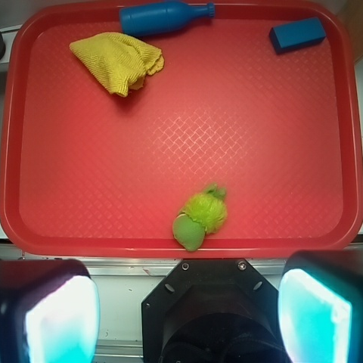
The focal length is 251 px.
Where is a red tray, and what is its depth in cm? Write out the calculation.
Pixel: (177, 245)
Edges: (2, 129), (359, 129)
Size in pixels = 359 − 2 = 357 px
True size ≈ 42.2 cm
Distance from the camera = focal length × true size / size in pixels = 251 × 42.2 / 357 = 29.7 cm
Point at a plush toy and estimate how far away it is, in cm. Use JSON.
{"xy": [200, 218], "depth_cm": 26.1}
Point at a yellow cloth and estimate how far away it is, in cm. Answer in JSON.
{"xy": [117, 61], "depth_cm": 26.7}
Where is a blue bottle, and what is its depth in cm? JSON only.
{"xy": [165, 17], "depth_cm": 28.1}
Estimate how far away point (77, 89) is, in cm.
30.0
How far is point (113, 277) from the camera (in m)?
0.29
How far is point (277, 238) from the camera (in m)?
0.28
